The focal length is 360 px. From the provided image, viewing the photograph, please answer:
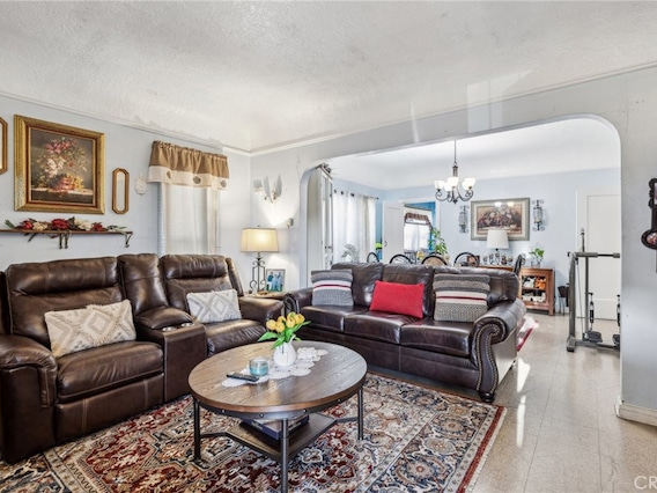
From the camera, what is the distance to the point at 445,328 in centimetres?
290

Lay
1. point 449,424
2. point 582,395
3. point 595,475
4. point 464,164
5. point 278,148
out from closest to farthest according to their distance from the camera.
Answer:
point 595,475
point 449,424
point 582,395
point 278,148
point 464,164

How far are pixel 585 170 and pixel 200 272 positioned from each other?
6182 millimetres

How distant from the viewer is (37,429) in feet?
6.90

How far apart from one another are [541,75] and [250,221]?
3.70 metres

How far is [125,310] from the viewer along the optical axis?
9.49 feet

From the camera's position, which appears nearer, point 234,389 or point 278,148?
point 234,389

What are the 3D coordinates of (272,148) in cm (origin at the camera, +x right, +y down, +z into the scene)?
(-73, -128, 471)

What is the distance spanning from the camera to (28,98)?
10.1ft

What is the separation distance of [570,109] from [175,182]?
12.6 feet

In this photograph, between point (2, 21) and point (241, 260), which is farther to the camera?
point (241, 260)

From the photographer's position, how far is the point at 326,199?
5243 millimetres

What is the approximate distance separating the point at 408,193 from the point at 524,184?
2.29 meters

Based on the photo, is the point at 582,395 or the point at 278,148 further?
the point at 278,148

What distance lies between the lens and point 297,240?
180 inches

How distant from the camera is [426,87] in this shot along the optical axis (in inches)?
130

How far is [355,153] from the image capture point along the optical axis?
13.0 ft

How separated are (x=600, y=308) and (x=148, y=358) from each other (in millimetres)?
6363

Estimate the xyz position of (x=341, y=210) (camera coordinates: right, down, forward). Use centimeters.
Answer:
(27, -70, 687)

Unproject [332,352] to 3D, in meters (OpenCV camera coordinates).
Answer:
(0.03, 0.73, 2.44)

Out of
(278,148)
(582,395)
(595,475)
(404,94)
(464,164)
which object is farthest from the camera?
(464,164)

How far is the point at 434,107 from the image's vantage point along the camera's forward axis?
340 cm

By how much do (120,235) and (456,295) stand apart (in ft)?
11.1
